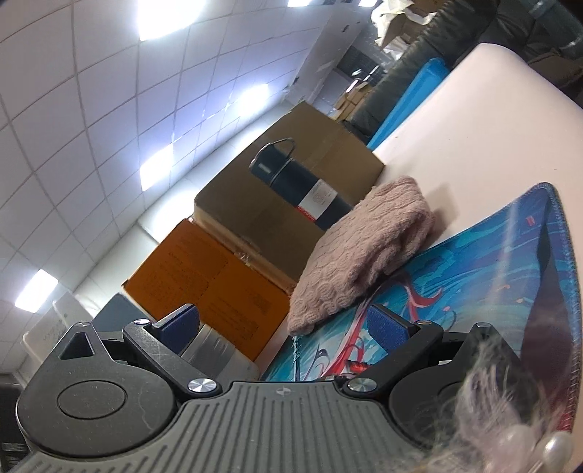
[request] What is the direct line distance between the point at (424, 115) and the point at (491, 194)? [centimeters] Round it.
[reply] 56
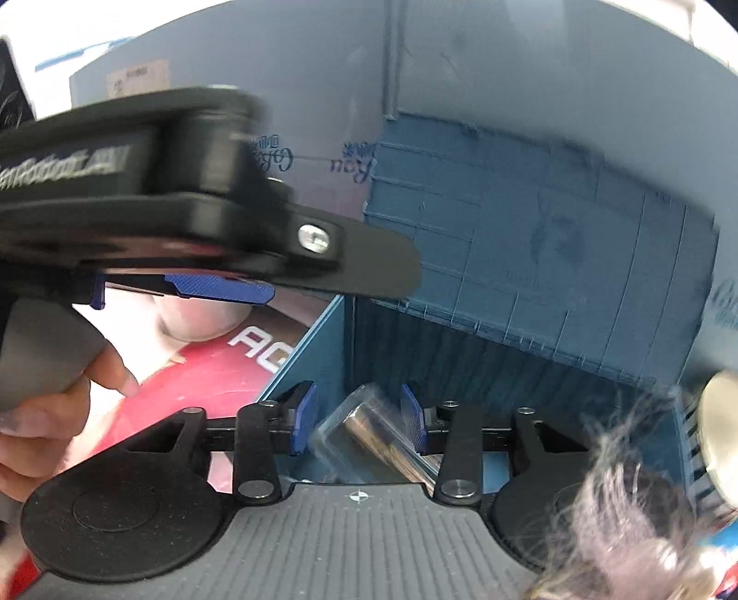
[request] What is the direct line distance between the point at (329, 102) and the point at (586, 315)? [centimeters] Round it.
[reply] 21
